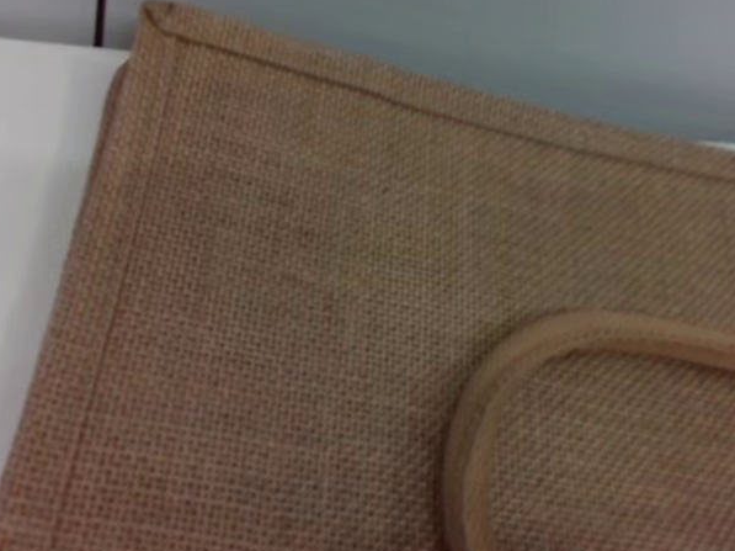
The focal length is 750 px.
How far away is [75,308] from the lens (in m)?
0.21

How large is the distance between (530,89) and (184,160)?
157 mm

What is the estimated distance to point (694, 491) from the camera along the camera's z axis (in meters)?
0.24

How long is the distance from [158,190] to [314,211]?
1.95 inches

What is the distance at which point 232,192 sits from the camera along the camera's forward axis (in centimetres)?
23.9

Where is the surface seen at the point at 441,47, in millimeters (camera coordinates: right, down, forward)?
(30, -91, 302)

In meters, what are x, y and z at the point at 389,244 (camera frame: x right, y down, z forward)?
(0.007, -0.010, 0.246)

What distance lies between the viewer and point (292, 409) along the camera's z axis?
0.21 meters

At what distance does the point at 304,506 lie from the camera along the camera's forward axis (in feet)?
0.67

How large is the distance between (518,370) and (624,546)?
0.06 m

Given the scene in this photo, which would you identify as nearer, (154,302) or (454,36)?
(154,302)

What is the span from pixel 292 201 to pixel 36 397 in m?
0.10

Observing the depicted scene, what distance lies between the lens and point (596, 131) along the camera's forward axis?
0.29 meters

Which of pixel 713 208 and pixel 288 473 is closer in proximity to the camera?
pixel 288 473

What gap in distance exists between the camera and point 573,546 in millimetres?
219

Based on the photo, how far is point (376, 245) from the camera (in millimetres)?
245

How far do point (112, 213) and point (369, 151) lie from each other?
8.7 cm

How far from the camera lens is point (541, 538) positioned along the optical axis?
218 millimetres

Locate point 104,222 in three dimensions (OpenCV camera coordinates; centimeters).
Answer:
(-7.9, -1.6, 22.4)

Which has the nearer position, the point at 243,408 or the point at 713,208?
the point at 243,408

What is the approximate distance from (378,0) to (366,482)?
0.18 m
